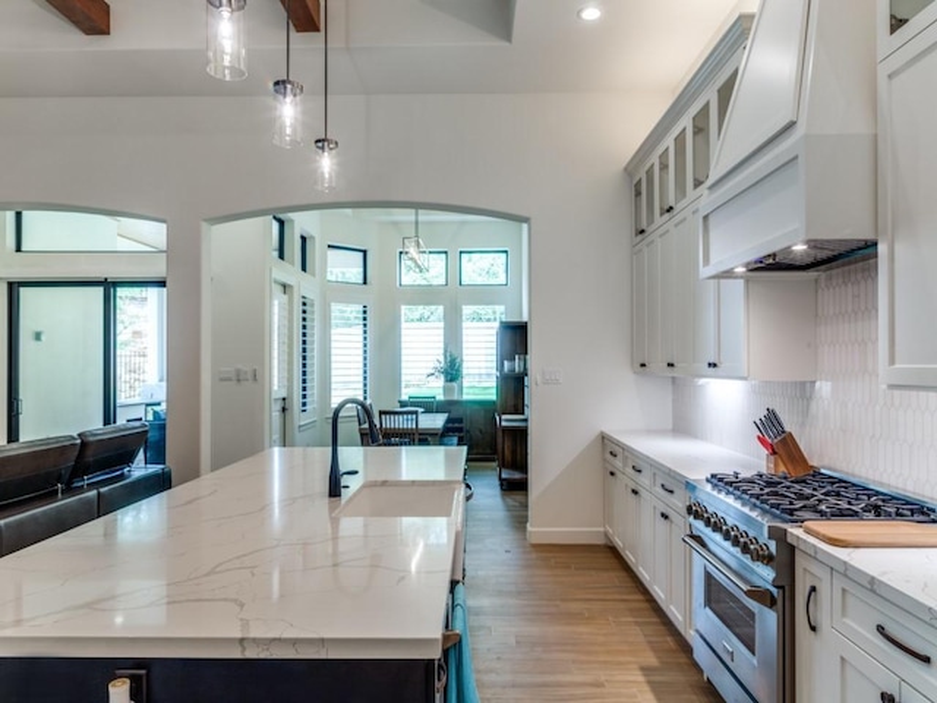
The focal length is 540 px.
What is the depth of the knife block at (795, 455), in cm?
238.3
